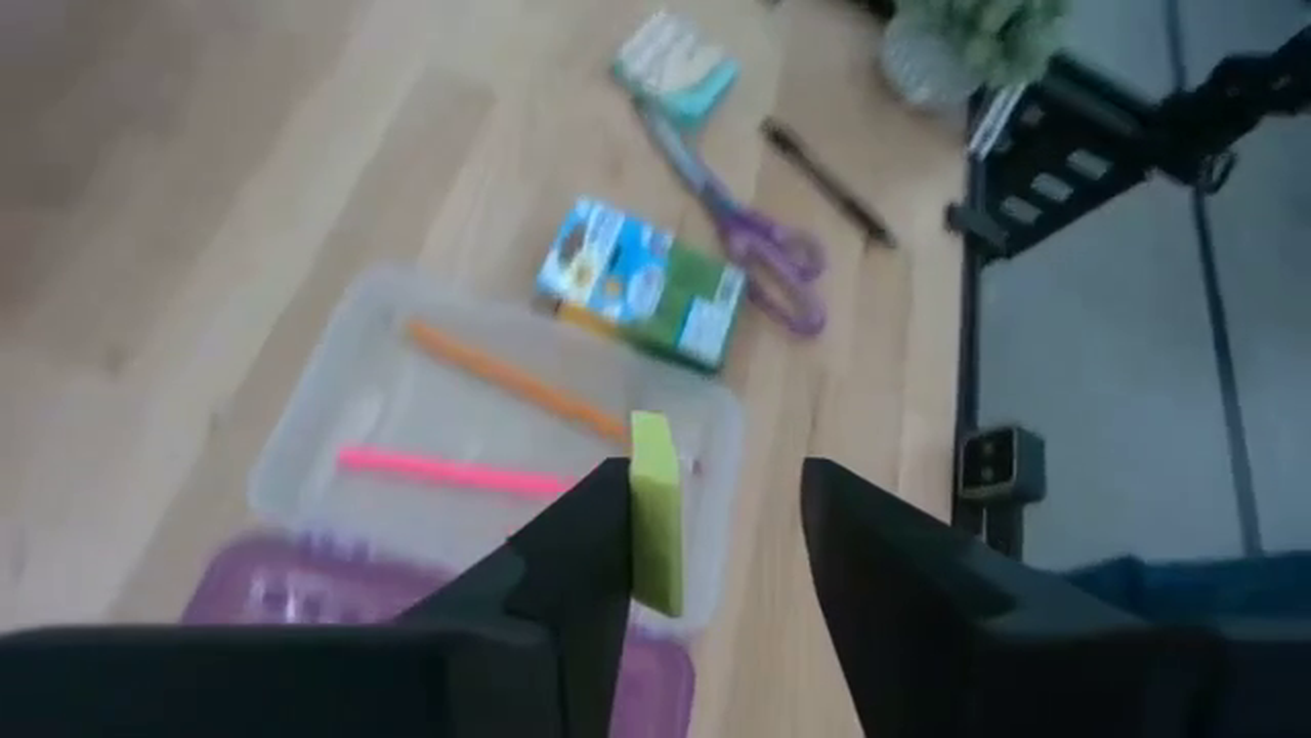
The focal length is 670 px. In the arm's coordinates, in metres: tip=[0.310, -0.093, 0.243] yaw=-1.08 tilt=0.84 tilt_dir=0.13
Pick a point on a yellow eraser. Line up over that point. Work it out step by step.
Yellow eraser: pixel (652, 470)
Spot straight below the gripper: (493, 612)
Offset right in the image: about -0.014 m, ignoring height (the point only appears right of the landing spot because of the viewpoint)
Offset up in the image: about 0.001 m
Image right, in the arm's axes = (cos(yaw), sin(yaw)) = (cos(-1.08), sin(-1.08)) = (0.471, -0.882)
Image up, in the arm's axes = (-sin(yaw), cos(yaw)) = (0.882, 0.471)
Move = offset right * image right + offset up * image up = -0.014 * (0.471, -0.882) + 0.001 * (0.882, 0.471) = (-0.006, 0.013) m
Target = tip + move = (0.310, -0.093) + (-0.006, 0.013) = (0.304, -0.080) m
Distance to move = sqrt((-0.006)^2 + 0.013^2) = 0.014 m
Lined up already (within 0.02 m)? 0.014 < 0.02, so yes
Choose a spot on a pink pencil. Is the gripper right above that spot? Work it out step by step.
Pink pencil: pixel (357, 458)
Spot straight below the gripper: (493, 612)
Offset right in the image: about -0.073 m
Offset up in the image: about 0.067 m
Image right, in the arm's axes = (cos(yaw), sin(yaw)) = (cos(-1.08), sin(-1.08)) = (0.471, -0.882)
Image up, in the arm's axes = (-sin(yaw), cos(yaw)) = (0.882, 0.471)
Move = offset right * image right + offset up * image up = -0.073 * (0.471, -0.882) + 0.067 * (0.882, 0.471) = (0.025, 0.096) m
Target = tip + move = (0.310, -0.093) + (0.025, 0.096) = (0.335, 0.003) m
Distance to move = sqrt(0.025^2 + 0.096^2) = 0.099 m
Lined up (within 0.02 m)? 0.099 >= 0.02, so no
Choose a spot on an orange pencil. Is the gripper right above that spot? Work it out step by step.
Orange pencil: pixel (447, 349)
Spot straight below the gripper: (493, 612)
Offset right in the image: about -0.039 m
Offset up in the image: about 0.130 m
Image right, in the arm's axes = (cos(yaw), sin(yaw)) = (cos(-1.08), sin(-1.08)) = (0.471, -0.882)
Image up, in the arm's axes = (-sin(yaw), cos(yaw)) = (0.882, 0.471)
Move = offset right * image right + offset up * image up = -0.039 * (0.471, -0.882) + 0.130 * (0.882, 0.471) = (0.096, 0.096) m
Target = tip + move = (0.310, -0.093) + (0.096, 0.096) = (0.406, 0.003) m
Distance to move = sqrt(0.096^2 + 0.096^2) = 0.136 m
Lined up (within 0.02 m)? 0.136 >= 0.02, so no
